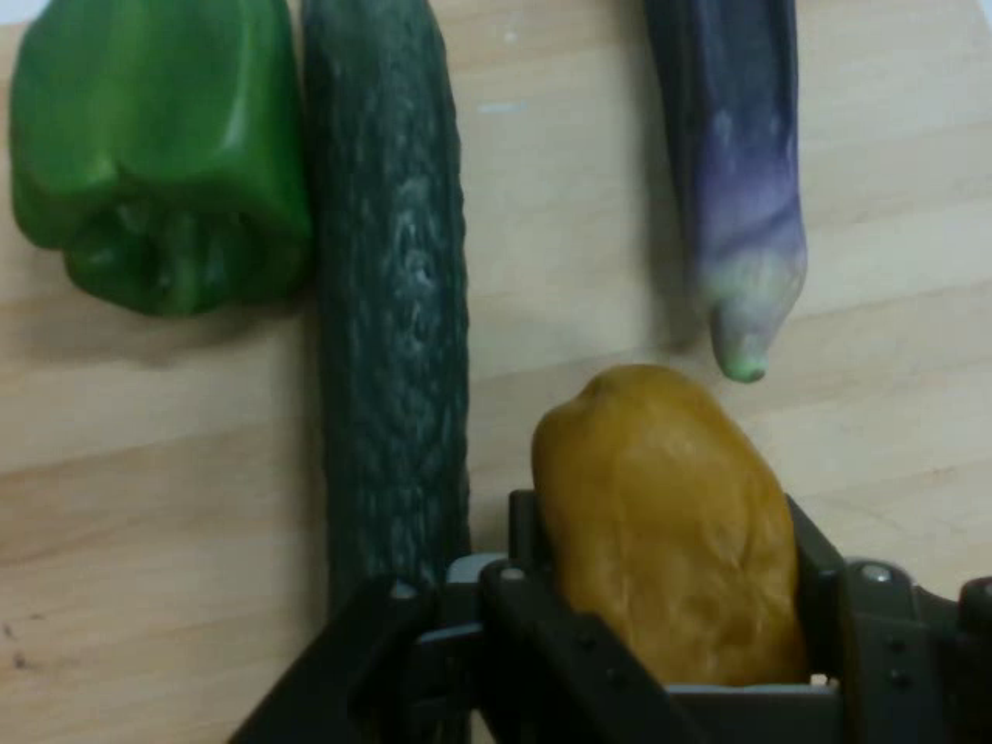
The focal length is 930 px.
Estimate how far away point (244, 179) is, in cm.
21.1
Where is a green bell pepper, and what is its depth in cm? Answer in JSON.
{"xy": [157, 112], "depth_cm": 21.3}
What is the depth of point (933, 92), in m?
0.279
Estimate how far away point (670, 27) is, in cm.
25.9
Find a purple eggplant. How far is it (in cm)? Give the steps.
Location: (724, 53)
Edges: (676, 192), (798, 186)
Size in pixels = √((798 - 676)² + (192 - 186)²) = 122 px
Actual size ≈ 3.1 cm
Depth = focal length · actual size / size in pixels = 930 · 3.1 / 122 = 23.6 cm
